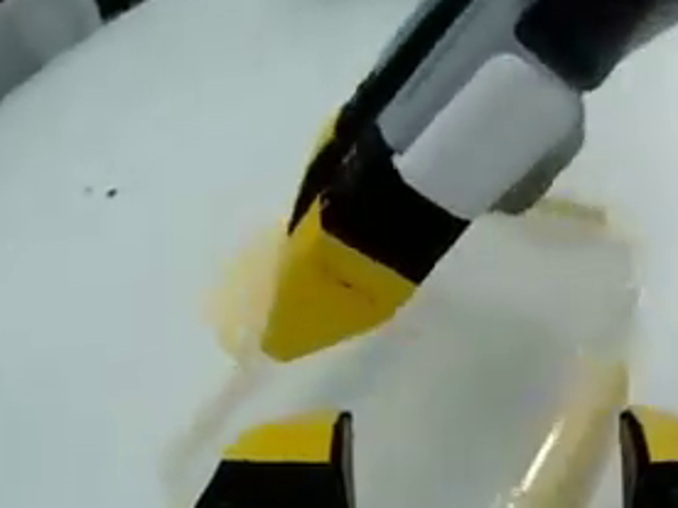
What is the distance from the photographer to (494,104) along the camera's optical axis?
0.276ft

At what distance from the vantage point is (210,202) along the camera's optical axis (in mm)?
399

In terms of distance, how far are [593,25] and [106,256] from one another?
0.40 metres

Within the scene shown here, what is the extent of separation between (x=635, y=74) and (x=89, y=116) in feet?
2.07

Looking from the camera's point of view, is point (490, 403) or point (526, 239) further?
point (526, 239)

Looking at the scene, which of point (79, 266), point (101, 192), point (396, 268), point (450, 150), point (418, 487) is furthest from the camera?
point (101, 192)

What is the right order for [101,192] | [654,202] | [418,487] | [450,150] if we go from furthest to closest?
[101,192] → [654,202] → [418,487] → [450,150]

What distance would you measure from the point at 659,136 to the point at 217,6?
72.5cm

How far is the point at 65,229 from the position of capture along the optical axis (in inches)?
17.57

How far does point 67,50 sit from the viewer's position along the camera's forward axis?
869 mm

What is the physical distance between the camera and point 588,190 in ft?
0.95

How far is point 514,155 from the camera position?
0.293 feet

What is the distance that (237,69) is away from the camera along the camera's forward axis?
56.3cm

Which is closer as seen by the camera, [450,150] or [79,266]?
[450,150]

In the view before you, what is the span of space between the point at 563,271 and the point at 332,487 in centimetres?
21.5

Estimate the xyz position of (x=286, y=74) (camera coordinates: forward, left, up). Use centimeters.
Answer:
(51.5, 6.0, 18.0)

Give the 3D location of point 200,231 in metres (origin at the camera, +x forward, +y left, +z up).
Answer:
(0.378, 0.104, 0.013)

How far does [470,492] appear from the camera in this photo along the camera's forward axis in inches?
7.97

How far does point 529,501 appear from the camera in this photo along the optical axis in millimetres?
190

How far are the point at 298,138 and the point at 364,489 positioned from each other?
28.8cm

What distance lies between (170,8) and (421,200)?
958mm

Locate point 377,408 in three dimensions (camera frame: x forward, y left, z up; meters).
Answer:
(0.244, -0.015, -0.074)

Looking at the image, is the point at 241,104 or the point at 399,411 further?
the point at 241,104
